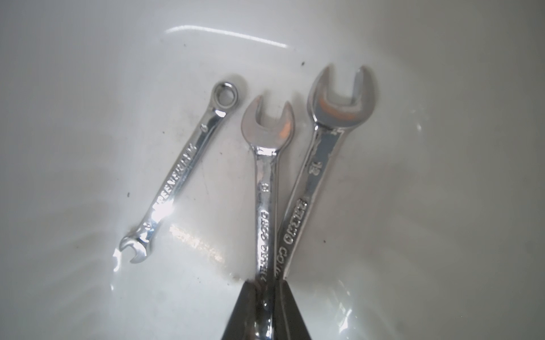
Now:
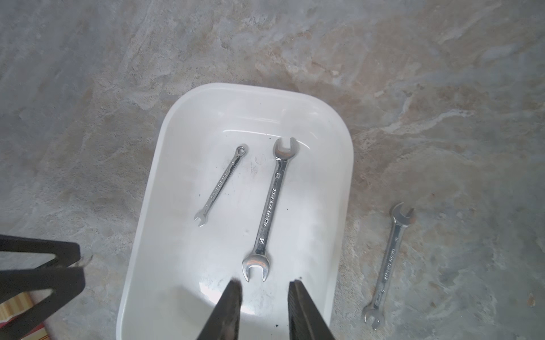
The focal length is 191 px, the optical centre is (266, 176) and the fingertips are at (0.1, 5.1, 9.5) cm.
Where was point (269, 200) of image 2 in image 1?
[284, 225]
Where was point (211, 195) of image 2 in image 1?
[155, 200]
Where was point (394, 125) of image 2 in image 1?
out of view
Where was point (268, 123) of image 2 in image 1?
[301, 22]
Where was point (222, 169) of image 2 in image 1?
[177, 137]
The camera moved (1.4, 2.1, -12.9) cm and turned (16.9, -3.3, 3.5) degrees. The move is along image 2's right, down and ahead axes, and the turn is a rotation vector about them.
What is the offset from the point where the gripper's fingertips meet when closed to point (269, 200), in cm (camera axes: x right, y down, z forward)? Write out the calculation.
Same point in image 1: (284, 225)
Lens distortion: small
Without the rotation = (284, 225) rotated by (-16.9, 3.3, -3.5) degrees = (304, 291)
Shift in y = 291 - 200 = 91 px
Pixels from centre = 291 - 176 = 115 px
Depth = (focal length × move down - pixels from centre × move ahead) / shift = (191 × 2.1 - 115 × (-12.9)) / 91 = (401.1 - (-1483.5)) / 91 = 1884.6 / 91 = 20.7 cm
Right of the camera = (x - centre x) × depth / focal length = (269 - 266) × 20.7 / 191 = 0.3 cm
Down from the camera = (y - centre y) × depth / focal length = (200 - 176) × 20.7 / 191 = 2.6 cm
From the fingertips = (right, down, depth) - fingertips = (0.3, 2.6, 20.7) - (0.1, 5.1, 9.5) = (0.2, -2.5, 11.2) cm
Between the fingers? no
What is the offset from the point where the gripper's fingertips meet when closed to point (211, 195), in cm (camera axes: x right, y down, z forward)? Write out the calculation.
Same point in image 1: (155, 200)
Lens distortion: small
Without the rotation = (155, 200) rotated by (-16.9, 3.3, -3.5) degrees = (164, 267)
Shift in y = 267 - 195 = 72 px
Pixels from centre = 267 - 176 = 91 px
Depth = (focal length × move down - pixels from centre × move ahead) / shift = (191 × 2.1 - 91 × (-12.9)) / 72 = (401.1 - (-1173.9)) / 72 = 1575 / 72 = 21.9 cm
Right of the camera = (x - centre x) × depth / focal length = (211 - 266) × 21.9 / 191 = -6.3 cm
Down from the camera = (y - centre y) × depth / focal length = (195 - 176) × 21.9 / 191 = 2.2 cm
From the fingertips = (right, down, depth) - fingertips = (-6.3, 2.2, 21.9) - (0.1, 5.1, 9.5) = (-6.4, -2.9, 12.4) cm
Between the fingers? no
